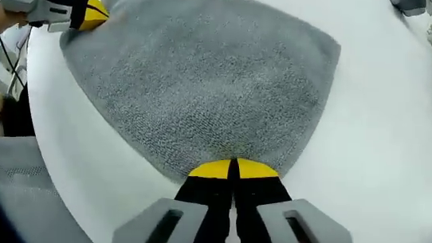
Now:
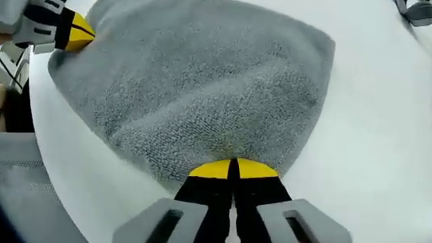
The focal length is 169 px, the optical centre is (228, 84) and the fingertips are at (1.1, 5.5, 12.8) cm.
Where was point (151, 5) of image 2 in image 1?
out of view
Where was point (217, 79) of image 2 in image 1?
[219, 69]
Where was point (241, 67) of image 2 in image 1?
[244, 60]
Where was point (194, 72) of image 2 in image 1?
[197, 59]
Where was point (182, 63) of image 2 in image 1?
[188, 50]
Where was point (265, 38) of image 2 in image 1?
[270, 36]
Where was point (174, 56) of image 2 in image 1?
[182, 43]
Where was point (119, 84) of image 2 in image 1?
[124, 62]
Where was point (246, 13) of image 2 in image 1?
[255, 10]
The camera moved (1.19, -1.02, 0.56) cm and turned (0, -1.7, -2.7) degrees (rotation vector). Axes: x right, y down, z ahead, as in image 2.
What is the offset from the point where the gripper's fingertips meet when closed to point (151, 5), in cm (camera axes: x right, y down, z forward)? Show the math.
Match in image 1: out of view, so can't triangulate
Depth by eye ≈ 18.1 cm
Right of the camera ≈ -9.8 cm
Down from the camera ≈ -10.1 cm
Offset = (right, down, depth) - fingertips = (-9.8, -10.1, 18.1) - (1.1, 5.5, 12.8) = (-10.9, -15.6, 5.3) cm
Would closing now pinch that exact spot? no
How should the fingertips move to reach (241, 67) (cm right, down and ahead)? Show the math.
Match in image 1: (244, 60)
Lens distortion: small
Without the rotation = (244, 60) rotated by (0, 1.7, 2.7) degrees = (250, 61)
Disparity in x = 250 - 241 = 9 px, too small to triangulate
Depth by eye ≈ 13.9 cm
Right of the camera = (x - centre x) * depth / focal length = (241 - 228) * 13.9 / 169 = 1.1 cm
Down from the camera = (y - centre y) * depth / focal length = (67 - 84) * 13.9 / 169 = -1.4 cm
Offset = (right, down, depth) - fingertips = (1.1, -1.4, 13.9) - (1.1, 5.5, 12.8) = (0.0, -6.9, 1.1) cm
Would closing now pinch that exact spot? no
